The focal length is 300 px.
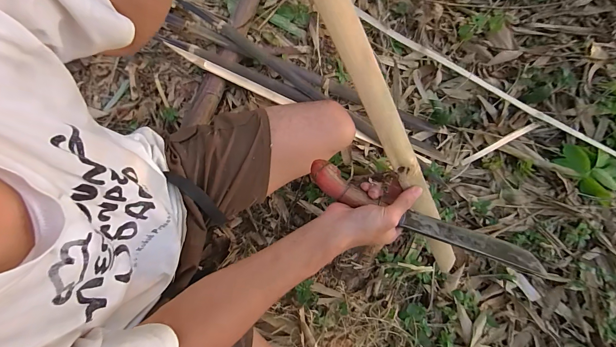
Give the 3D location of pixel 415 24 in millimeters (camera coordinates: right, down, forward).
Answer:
(384, -532, 1081)

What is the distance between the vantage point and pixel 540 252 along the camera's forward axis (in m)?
0.934

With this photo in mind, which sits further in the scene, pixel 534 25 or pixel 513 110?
pixel 534 25

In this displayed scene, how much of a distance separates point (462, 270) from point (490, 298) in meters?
0.152

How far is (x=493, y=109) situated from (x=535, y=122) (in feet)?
0.474

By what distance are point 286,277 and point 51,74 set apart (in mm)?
310

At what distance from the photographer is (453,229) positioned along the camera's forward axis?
1.405ft

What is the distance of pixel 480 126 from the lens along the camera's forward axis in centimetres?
102.4

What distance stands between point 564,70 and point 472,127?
418mm

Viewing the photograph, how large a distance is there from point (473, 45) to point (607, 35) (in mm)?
520

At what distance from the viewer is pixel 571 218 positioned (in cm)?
96.0

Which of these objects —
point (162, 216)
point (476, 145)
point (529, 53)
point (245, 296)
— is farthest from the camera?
point (529, 53)

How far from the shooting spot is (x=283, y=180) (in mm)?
577

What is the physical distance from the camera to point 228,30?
0.844 meters

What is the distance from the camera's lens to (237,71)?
843 millimetres

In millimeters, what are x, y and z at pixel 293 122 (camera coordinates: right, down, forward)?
(-26, -91, 543)

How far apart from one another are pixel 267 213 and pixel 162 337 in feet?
1.670

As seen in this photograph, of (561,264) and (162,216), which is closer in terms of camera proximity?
(162,216)

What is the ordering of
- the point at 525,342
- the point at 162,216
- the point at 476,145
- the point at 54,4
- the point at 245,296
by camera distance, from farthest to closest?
1. the point at 476,145
2. the point at 525,342
3. the point at 162,216
4. the point at 245,296
5. the point at 54,4

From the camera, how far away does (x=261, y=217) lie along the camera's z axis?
2.659 feet

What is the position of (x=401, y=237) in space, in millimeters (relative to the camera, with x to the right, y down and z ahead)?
(269, 184, 868)

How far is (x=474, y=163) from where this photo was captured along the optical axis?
1.034 metres
